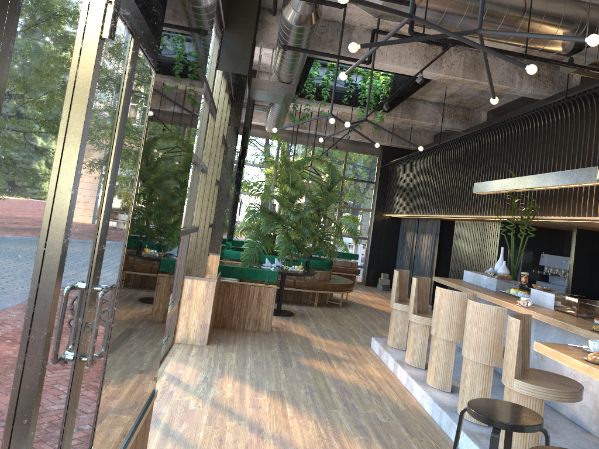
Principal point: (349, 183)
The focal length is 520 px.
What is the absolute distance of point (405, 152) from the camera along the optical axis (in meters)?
15.0

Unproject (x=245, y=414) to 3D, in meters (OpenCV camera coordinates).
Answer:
(-0.83, 1.87, 4.18)

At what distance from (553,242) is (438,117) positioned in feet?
11.6

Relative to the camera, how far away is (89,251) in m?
1.34

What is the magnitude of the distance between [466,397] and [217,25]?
186 inches

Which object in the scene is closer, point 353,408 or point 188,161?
point 188,161

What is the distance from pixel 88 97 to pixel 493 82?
711 centimetres

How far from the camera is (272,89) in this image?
7365 mm

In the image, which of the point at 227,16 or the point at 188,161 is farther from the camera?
the point at 227,16

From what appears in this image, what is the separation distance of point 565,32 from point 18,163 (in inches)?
185

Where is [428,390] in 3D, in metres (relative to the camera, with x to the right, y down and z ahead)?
(0.77, 2.00, 5.00)

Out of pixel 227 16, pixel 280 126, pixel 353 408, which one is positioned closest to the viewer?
pixel 353 408

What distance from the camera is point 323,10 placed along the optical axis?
7033 millimetres

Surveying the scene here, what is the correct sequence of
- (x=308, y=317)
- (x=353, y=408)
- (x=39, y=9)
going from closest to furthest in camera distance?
(x=39, y=9) < (x=353, y=408) < (x=308, y=317)

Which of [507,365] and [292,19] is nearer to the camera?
[507,365]

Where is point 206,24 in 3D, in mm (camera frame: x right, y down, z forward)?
(-607, -672, 2204)

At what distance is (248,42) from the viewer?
6.40 metres

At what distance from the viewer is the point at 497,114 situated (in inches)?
423

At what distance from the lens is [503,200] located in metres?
7.81

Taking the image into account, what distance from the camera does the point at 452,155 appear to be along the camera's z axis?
33.3 feet

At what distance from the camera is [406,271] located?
708 cm

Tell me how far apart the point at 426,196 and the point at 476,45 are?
8517 mm

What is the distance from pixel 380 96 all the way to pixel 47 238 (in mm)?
8186
